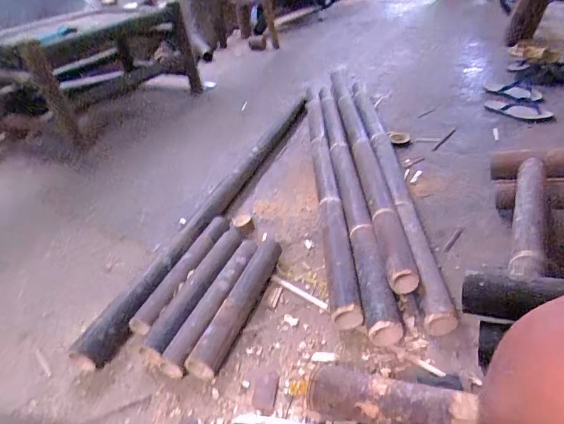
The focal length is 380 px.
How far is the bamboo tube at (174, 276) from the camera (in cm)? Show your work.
Endpoints: (224, 217), (134, 332)
Physical size ≈ 36.4 cm
Size in pixels = √((224 − 134)² + (332 − 217)²) = 146 px
Distance = focal length × physical size ÷ size in pixels = 380 × 36.4 ÷ 146 = 94.7 cm
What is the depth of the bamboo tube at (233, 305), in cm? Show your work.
Endpoints: (275, 240), (196, 377)
Physical size ≈ 35.2 cm
Size in pixels = √((275 − 196)² + (377 − 240)²) = 158 px
Distance = focal length × physical size ÷ size in pixels = 380 × 35.2 ÷ 158 = 84.7 cm
